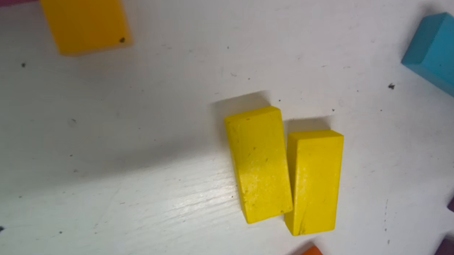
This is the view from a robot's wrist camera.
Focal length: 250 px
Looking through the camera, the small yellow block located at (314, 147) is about 6 inches away.
